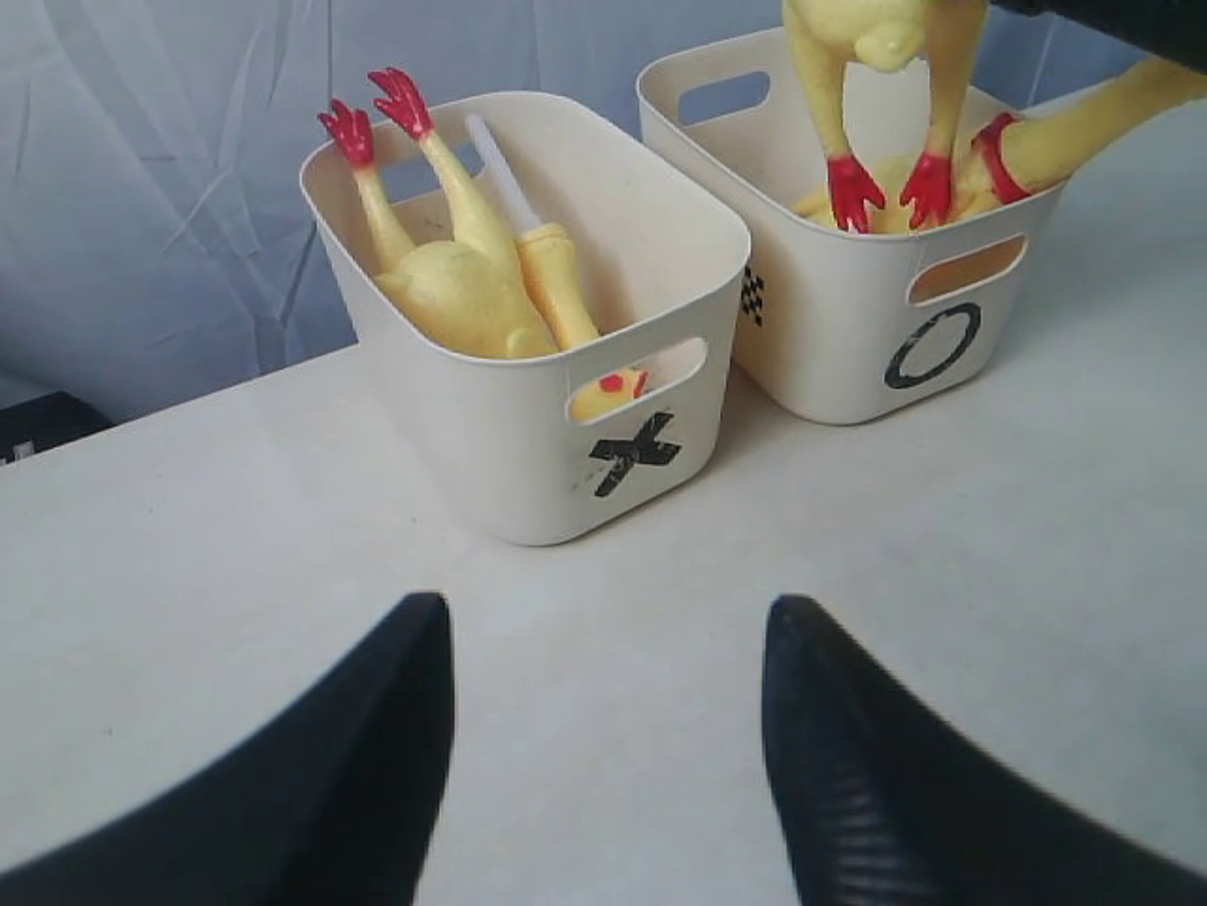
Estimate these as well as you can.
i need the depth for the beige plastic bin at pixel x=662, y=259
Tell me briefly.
Roughly 0.553 m.

